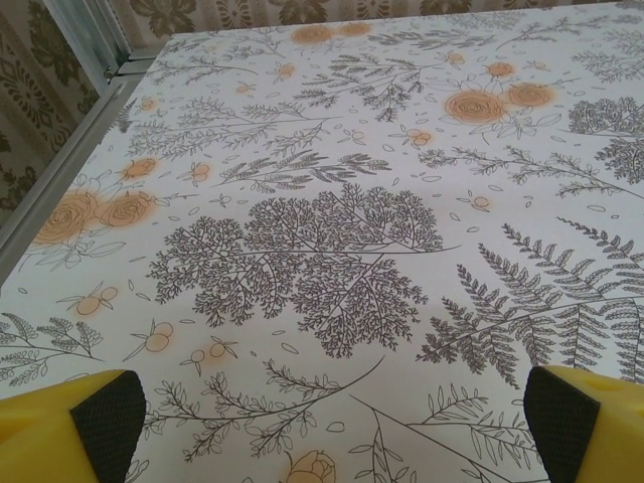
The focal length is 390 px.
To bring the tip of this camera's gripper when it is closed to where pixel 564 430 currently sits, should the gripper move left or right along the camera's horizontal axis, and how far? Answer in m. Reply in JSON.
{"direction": "right", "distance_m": 0.047}

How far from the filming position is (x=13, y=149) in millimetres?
327

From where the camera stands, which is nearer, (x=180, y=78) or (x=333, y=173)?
(x=333, y=173)

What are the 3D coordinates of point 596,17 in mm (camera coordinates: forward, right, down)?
(339, 236, -196)

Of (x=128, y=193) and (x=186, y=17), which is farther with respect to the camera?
(x=186, y=17)

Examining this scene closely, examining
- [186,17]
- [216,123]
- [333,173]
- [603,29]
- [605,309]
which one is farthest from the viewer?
[186,17]

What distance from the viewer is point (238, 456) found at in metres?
0.150

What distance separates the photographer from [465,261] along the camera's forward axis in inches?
7.70

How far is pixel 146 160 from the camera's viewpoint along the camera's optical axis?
273mm

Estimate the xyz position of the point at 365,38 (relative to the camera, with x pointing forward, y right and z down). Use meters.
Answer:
(0.355, 0.037, -0.186)

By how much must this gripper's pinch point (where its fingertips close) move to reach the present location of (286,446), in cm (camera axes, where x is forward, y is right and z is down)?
(5.7, -1.7, 4.5)

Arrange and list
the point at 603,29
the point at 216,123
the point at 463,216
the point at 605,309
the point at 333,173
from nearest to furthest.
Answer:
the point at 605,309
the point at 463,216
the point at 333,173
the point at 216,123
the point at 603,29

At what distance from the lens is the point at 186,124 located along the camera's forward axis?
297mm

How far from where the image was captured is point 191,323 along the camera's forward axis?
189mm

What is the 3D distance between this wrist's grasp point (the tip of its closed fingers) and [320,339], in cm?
8.4

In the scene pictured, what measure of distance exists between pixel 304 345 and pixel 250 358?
0.082 ft

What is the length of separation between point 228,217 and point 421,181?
0.380ft

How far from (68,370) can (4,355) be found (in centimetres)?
3.8

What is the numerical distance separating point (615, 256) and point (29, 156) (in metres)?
0.439

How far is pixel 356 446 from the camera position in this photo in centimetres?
14.9

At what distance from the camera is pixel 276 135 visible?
277mm

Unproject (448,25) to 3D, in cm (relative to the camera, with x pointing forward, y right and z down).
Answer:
(35.7, 11.3, -19.9)

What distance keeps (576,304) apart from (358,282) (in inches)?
3.89

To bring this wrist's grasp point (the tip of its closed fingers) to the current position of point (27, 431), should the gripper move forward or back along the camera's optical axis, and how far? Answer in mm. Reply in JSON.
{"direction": "back", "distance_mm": 30}

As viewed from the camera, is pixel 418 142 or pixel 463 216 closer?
pixel 463 216

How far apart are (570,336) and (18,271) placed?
285mm

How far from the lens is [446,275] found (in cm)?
19.2
